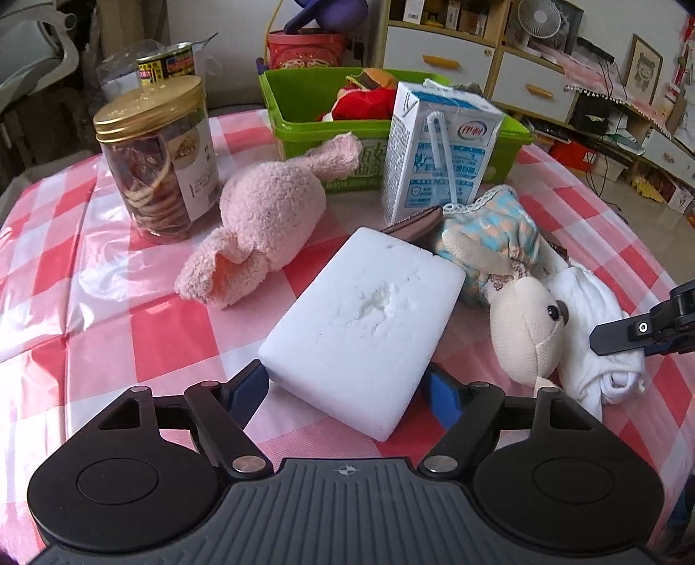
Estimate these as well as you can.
In this picture, how far from the camera is the spot at column 560, row 285?
6.9 in
Please compute the straight-line distance between the spot at column 174, row 54 and the spot at column 405, row 233.
9.6 in
Does the spot at column 381, row 328 appear closer to the camera than the spot at column 264, row 234 in this picture? Reply YES or NO.
YES
Tell me the distance from the viewpoint to the spot at column 405, row 233.
7.4 in
As seen in the photo, which lies farther from the camera: the spot at column 504, row 125 or the spot at column 174, row 54?
The spot at column 504, row 125
